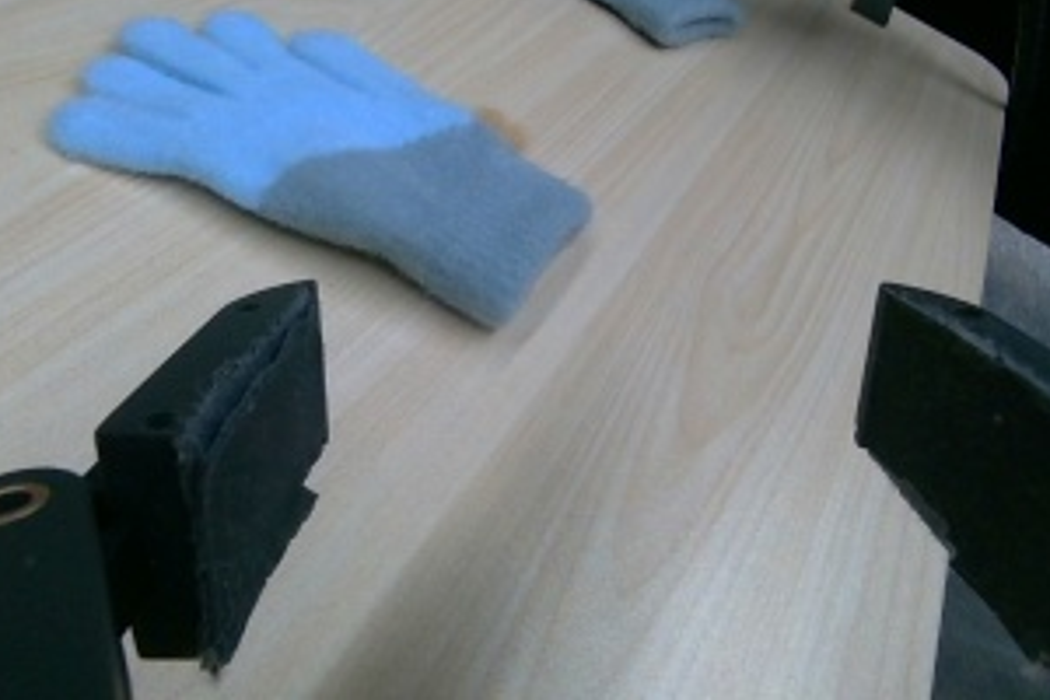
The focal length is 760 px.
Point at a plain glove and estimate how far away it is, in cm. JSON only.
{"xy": [313, 152], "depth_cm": 19.4}
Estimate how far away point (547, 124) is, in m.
0.253
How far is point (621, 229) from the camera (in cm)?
23.0
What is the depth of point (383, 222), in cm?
18.0
